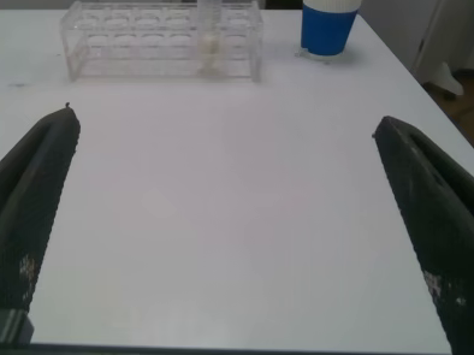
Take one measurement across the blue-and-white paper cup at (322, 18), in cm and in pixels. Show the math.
Physical size ≈ 6.4 cm
Edges: (302, 17), (353, 20)
Size in pixels = √((353 - 302)² + (20 - 17)²) = 51 px
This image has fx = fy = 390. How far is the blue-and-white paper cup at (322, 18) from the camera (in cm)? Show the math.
Depth = focal length · physical size / size in pixels = 390 · 6.4 / 51 = 48.9 cm
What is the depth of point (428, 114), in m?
0.424
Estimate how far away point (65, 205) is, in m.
0.328
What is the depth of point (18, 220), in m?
0.081
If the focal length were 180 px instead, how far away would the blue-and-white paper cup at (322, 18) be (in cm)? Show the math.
Depth = focal length · physical size / size in pixels = 180 · 6.4 / 51 = 22.6 cm
